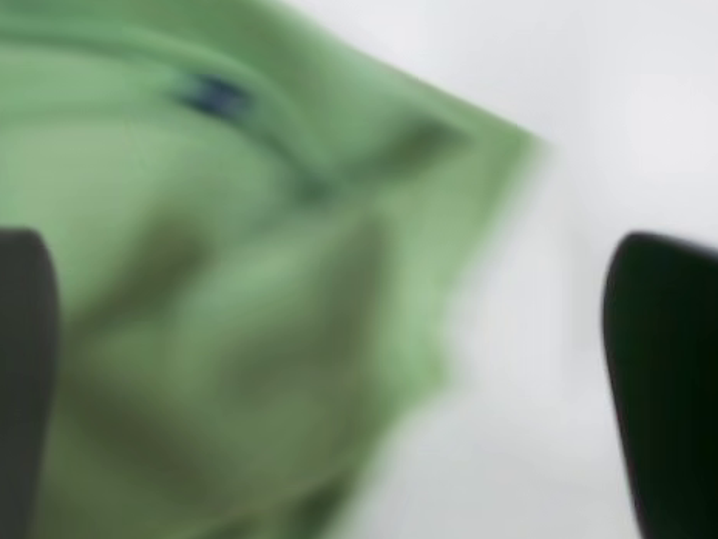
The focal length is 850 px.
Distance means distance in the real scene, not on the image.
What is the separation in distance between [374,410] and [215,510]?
1.90 inches

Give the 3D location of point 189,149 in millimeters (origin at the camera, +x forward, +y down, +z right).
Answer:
(246, -34, -49)

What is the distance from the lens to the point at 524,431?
219mm

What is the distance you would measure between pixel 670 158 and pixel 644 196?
15 mm

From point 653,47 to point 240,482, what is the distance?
173 mm

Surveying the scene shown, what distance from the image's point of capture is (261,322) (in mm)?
224

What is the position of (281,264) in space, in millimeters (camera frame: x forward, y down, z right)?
(230, -1, -21)

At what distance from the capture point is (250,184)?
0.24 metres

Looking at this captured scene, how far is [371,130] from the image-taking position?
0.25 meters

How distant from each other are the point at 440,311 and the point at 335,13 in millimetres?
99

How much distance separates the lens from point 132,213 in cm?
23.8

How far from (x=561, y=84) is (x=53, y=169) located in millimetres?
149

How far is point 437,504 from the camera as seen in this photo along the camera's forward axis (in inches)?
8.39

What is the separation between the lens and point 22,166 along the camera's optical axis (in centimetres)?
24.4

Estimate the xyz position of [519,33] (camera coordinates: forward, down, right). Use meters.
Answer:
(0.259, -0.069, 0.047)

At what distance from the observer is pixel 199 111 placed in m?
0.25

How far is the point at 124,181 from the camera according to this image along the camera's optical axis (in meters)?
0.24

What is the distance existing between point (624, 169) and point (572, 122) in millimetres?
20
